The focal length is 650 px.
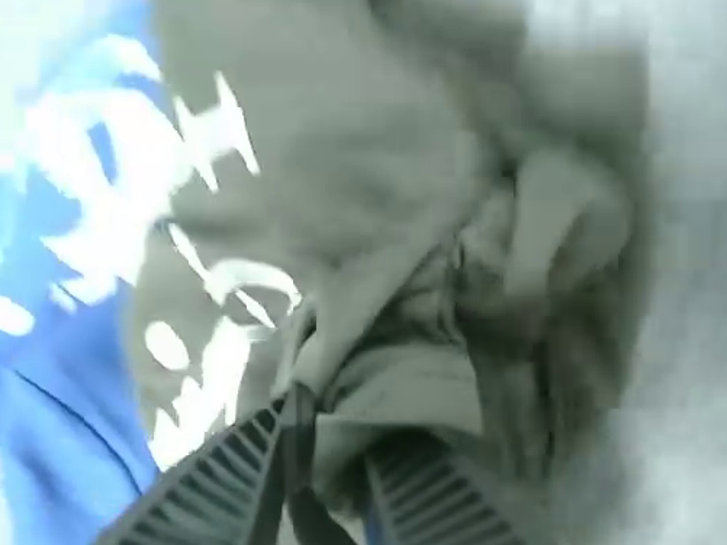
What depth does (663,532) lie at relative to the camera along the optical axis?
191mm

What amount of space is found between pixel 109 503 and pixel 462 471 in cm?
16.5

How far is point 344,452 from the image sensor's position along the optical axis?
0.115 metres

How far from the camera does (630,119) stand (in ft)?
0.665

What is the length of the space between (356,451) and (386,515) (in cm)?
2.2

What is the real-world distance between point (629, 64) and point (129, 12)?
157 millimetres

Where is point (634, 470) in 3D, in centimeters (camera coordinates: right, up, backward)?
(8.1, -5.9, -19.6)

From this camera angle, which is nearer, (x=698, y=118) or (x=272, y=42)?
(x=272, y=42)

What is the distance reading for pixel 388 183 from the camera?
0.152 meters

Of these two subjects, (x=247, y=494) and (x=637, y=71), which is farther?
(x=637, y=71)

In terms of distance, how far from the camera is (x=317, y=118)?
0.155m

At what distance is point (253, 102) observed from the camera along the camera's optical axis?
0.162 m

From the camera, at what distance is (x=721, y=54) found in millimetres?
193

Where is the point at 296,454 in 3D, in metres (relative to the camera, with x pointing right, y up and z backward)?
(-0.012, -0.032, -0.115)

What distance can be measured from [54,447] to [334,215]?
134 mm

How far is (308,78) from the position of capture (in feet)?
0.517

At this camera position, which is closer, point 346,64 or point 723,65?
point 346,64

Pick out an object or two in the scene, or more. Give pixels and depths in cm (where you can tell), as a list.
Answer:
- dark shirt (407, 235)
- blue shirt (31, 309): 20.7 cm
